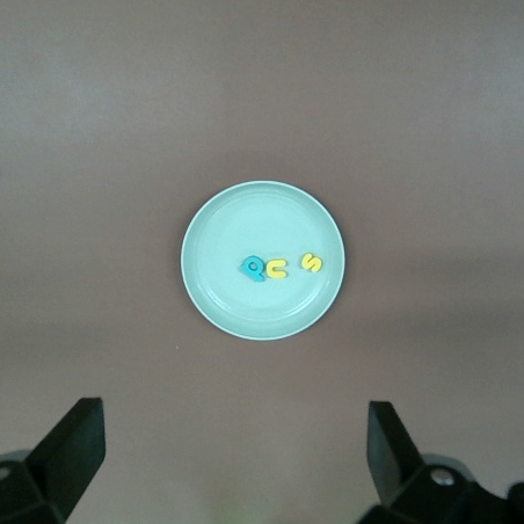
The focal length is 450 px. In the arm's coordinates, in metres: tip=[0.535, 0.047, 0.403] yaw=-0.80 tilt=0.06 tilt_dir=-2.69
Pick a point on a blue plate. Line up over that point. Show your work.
Blue plate: pixel (268, 222)
Going straight down, the gripper lands at: (263, 241)
Gap right in the picture: about 0.007 m
Gap up in the picture: about 0.024 m
Picture right, in the arm's axes = (cos(yaw), sin(yaw)) = (cos(-0.80), sin(-0.80)) = (0.697, -0.717)
Picture up, in the arm's axes = (-sin(yaw), cos(yaw)) = (0.717, 0.697)
Move = gap right * picture right + gap up * picture up = 0.007 * (0.697, -0.717) + 0.024 * (0.717, 0.697) = (0.022, 0.012) m
Goal = tip + move = (0.535, 0.047) + (0.022, 0.012) = (0.557, 0.059) m
Distance to move = sqrt(0.022^2 + 0.012^2) = 0.025 m
Lined up before the move (within 0.02 m)? 0.025 >= 0.02, so no
